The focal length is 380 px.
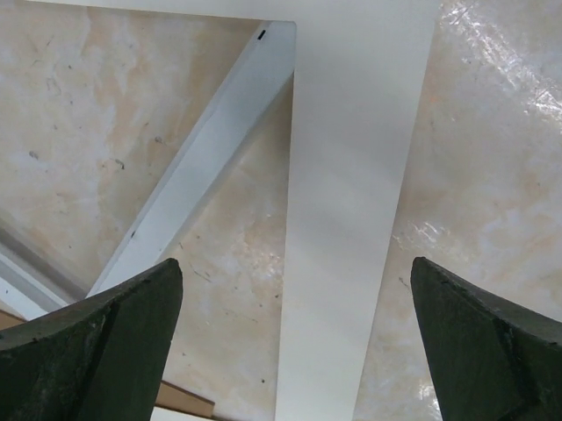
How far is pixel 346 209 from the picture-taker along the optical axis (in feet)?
0.628

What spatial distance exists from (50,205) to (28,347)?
0.200 metres

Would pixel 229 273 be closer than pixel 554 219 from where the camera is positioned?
No

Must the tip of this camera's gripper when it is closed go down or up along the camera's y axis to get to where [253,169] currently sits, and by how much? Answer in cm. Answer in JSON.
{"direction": "up", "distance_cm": 4.2}

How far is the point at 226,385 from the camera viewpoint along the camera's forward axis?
256mm

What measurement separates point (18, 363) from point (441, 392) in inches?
4.34

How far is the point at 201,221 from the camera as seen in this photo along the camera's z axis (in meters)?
0.217

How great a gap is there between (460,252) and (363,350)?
0.082 meters

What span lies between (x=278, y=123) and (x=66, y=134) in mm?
124

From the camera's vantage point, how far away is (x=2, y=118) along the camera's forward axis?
0.746 feet

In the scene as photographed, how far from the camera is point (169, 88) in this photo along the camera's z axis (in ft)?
0.636

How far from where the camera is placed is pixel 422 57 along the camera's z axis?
0.517 ft

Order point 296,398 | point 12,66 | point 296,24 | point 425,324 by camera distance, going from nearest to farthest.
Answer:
1. point 425,324
2. point 296,24
3. point 12,66
4. point 296,398

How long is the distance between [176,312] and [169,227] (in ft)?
0.198

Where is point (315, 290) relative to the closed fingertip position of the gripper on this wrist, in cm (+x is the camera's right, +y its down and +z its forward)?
(1.3, 2.4, 6.4)

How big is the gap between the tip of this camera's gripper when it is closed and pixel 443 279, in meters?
0.056

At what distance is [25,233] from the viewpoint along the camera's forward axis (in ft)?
0.835

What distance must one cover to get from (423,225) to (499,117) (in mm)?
60

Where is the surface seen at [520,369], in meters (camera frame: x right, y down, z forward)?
(0.048, 0.032, 0.072)

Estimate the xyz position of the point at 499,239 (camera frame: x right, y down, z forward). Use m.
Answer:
(0.106, 0.014, 0.176)

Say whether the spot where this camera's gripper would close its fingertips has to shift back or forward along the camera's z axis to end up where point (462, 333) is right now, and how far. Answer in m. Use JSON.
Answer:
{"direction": "back", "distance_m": 0.050}

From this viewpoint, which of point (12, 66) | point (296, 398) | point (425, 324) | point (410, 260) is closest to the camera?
point (425, 324)

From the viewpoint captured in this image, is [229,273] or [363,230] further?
[229,273]

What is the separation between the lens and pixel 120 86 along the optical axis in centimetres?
20.1

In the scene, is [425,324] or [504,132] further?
[504,132]

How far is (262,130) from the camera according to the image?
189mm

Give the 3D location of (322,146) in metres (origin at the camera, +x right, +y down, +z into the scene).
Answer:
(0.020, -0.031, 0.184)
